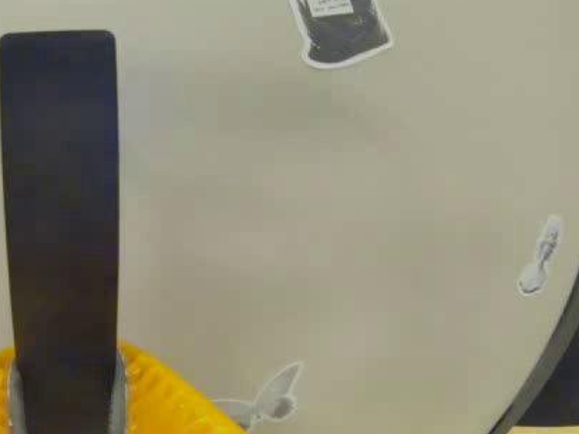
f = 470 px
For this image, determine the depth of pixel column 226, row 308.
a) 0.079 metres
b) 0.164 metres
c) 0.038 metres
b
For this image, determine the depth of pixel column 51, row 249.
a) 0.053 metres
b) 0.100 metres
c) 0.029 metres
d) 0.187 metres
b
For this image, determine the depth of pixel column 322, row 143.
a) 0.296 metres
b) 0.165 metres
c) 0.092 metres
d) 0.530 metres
b
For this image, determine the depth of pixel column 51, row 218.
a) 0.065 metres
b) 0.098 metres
b
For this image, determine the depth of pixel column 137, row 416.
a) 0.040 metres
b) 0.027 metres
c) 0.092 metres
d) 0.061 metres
c
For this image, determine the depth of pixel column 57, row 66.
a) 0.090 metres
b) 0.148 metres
a
